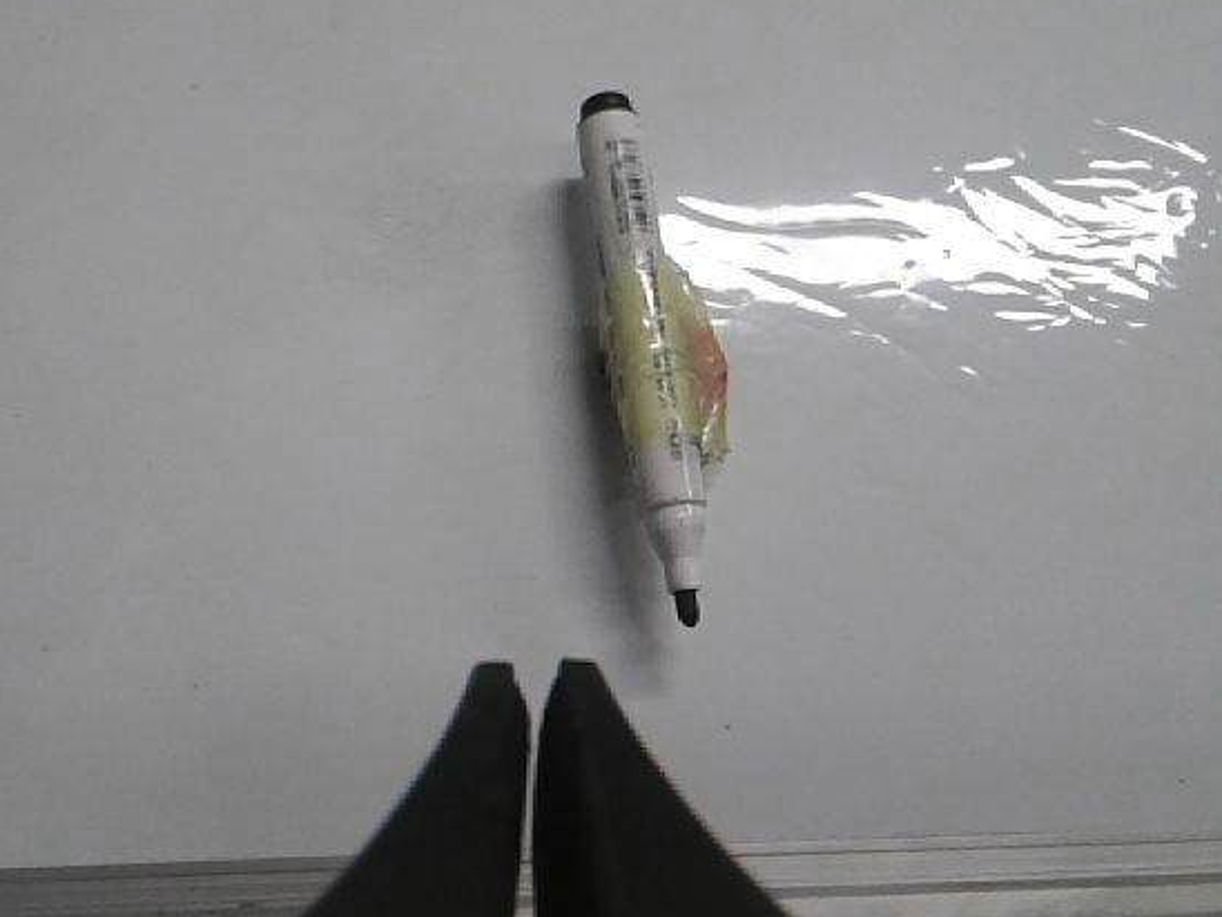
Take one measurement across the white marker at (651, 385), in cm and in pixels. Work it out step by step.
Physical span: about 12.5 cm
Edge pixels: (619, 95), (678, 616)
Apparent span = sqrt((678 - 619)^2 + (616 - 95)^2) = 524 px
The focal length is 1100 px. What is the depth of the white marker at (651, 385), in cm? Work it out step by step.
Distance from the camera = focal length * physical span / apparent span = 1100 * 12.5 / 524 = 26.2 cm
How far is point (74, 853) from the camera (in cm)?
23.2
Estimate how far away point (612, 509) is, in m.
0.26
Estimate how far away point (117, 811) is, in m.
0.23
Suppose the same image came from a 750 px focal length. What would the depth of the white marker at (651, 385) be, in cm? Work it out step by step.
Distance from the camera = focal length * physical span / apparent span = 750 * 12.5 / 524 = 17.9 cm
